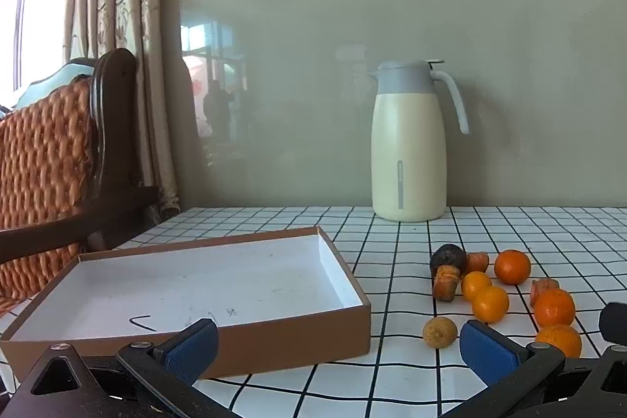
- What's the tan fruit seen at [439, 331]'s width in mm? Just the number.
= 28
- The empty brown cardboard box seen at [203, 287] and the tan fruit seen at [439, 331]: which one is nearer to the camera?
= tan fruit
- Checking: how far is the cream thermos jug seen at [409, 144] from the empty brown cardboard box seen at [203, 287] in mm? Just the number.
= 382
- Next, the distance between the tan fruit seen at [439, 331] and the wooden chair seen at [35, 169]. Report lengths in mm. Just the number.
= 952
- Nearer to camera: the cream thermos jug seen at [409, 144], or the wooden chair seen at [35, 169]?
= cream thermos jug
